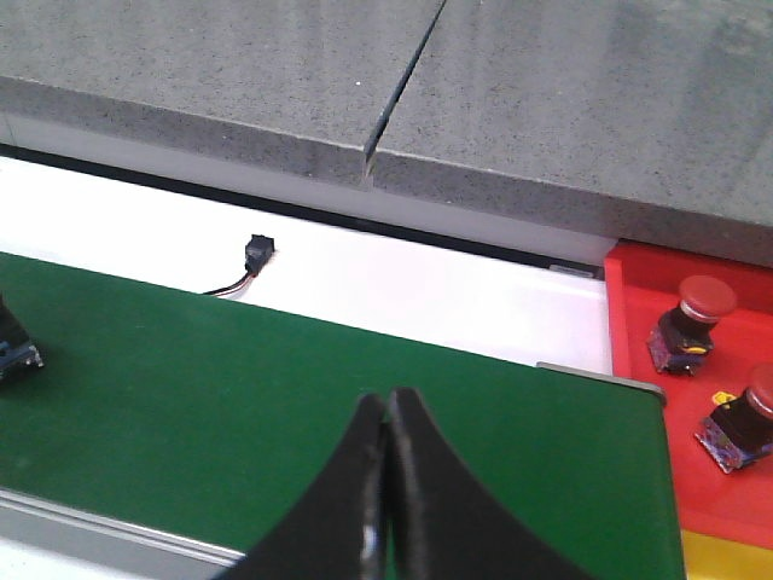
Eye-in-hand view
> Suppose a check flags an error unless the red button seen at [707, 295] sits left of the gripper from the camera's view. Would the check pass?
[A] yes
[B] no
[B] no
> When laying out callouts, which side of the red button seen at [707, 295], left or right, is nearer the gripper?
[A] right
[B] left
[B] left
